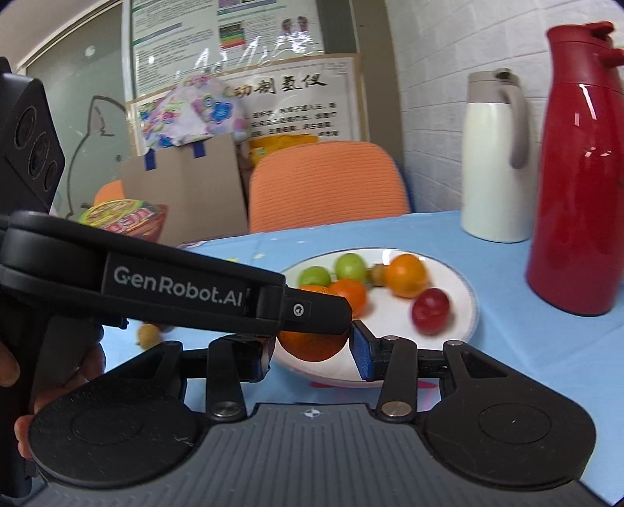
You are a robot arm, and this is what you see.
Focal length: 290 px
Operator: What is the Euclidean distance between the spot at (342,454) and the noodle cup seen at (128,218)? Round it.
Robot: Approximately 0.53 meters.
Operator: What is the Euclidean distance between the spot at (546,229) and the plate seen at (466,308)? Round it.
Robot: Approximately 0.14 meters.
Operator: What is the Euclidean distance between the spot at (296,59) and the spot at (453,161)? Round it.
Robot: Approximately 0.68 meters.
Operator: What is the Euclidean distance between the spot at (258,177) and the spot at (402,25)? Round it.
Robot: Approximately 0.74 meters.
